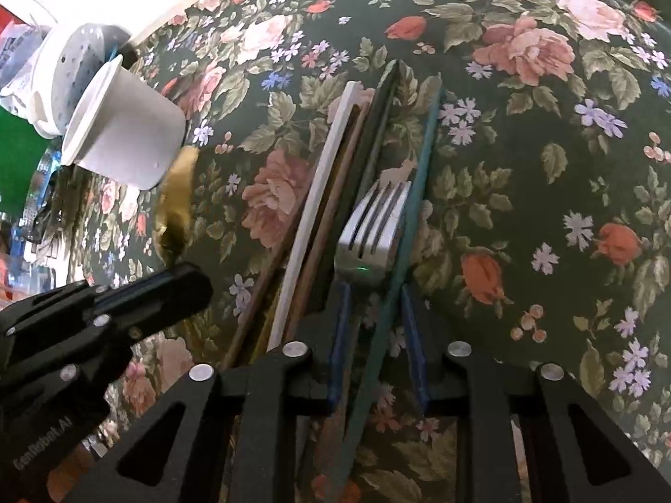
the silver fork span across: 22 millimetres.
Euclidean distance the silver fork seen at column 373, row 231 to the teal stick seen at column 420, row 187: 30 millimetres.
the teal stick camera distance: 134 millimetres.
